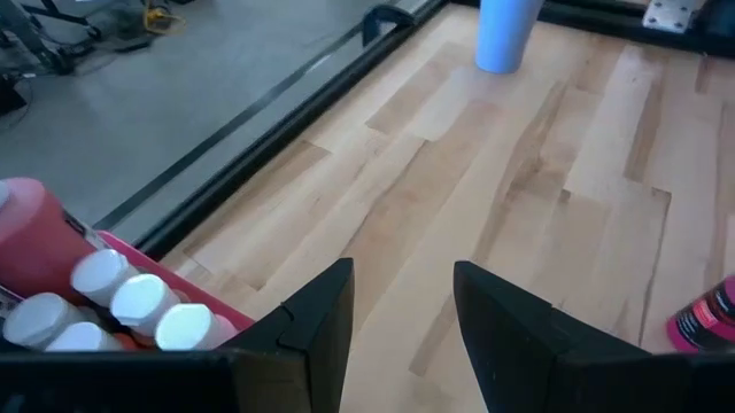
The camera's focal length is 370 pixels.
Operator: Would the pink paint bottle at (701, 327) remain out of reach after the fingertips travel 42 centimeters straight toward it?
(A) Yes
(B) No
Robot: B
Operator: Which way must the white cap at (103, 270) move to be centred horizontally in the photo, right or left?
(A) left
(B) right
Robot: B
